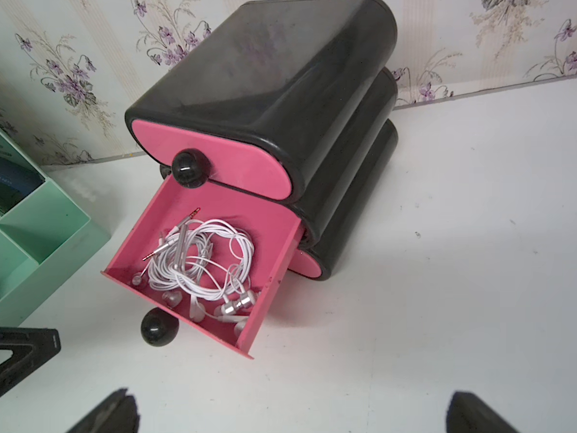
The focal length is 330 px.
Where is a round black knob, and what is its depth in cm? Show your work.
Location: (190, 163)
Edges: (177, 181), (204, 155)
Span in pixels = √((204 - 177)² + (181 - 155)²) = 37 px
Physical span ≈ 3.0 cm
Distance = focal length · physical span / span in pixels = 330 · 3.0 / 37 = 26.8 cm
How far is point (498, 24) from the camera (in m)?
0.427
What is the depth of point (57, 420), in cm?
33.6
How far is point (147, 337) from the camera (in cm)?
26.7
